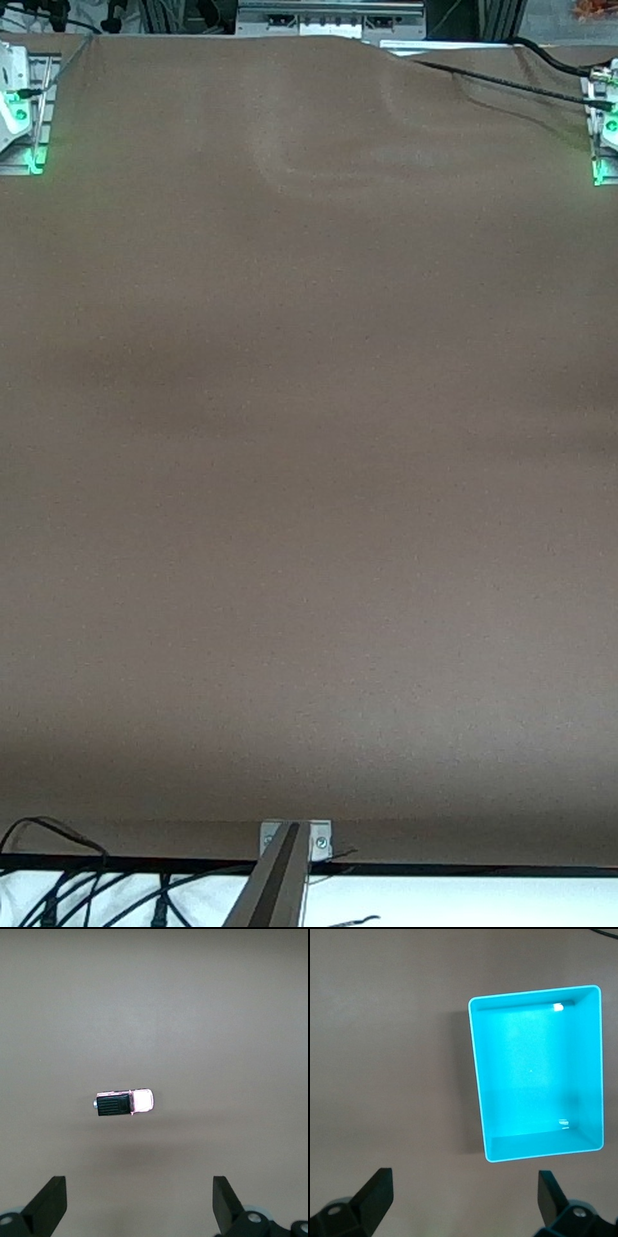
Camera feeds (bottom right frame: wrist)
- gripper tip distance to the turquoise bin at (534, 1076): 43.3 cm
